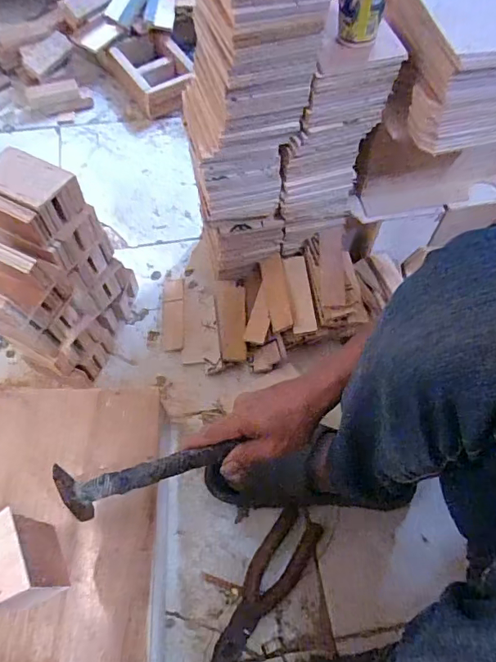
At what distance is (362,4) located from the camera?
1.512ft

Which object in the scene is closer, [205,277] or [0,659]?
[0,659]

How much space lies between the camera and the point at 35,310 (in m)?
0.533

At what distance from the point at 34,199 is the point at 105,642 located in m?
0.438

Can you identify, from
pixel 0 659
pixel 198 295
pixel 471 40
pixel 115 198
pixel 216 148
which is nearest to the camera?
pixel 0 659

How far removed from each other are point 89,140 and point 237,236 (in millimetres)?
432

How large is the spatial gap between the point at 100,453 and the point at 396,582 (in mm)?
381

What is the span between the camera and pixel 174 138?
925mm

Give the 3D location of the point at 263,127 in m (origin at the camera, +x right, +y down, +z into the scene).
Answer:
(0.018, -0.218, 0.530)

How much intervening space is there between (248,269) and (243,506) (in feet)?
1.112

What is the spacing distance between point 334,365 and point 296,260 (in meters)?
0.160

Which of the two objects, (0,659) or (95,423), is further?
(95,423)

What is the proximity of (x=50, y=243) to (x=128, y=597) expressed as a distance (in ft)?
1.241

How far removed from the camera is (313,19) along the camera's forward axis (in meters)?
0.458

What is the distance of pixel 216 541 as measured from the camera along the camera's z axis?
57.3 centimetres

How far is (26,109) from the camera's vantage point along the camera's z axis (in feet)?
3.058

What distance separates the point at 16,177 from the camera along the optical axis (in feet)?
1.722

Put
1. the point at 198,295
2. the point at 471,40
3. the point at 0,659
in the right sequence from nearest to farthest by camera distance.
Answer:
the point at 0,659 < the point at 471,40 < the point at 198,295

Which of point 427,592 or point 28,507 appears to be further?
point 427,592

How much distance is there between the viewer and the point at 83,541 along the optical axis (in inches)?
17.69

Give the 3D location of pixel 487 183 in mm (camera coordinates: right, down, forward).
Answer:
(340, -206, 678)

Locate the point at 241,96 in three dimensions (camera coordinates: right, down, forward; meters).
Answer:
(-0.005, -0.232, 0.490)

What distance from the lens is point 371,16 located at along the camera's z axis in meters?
0.476
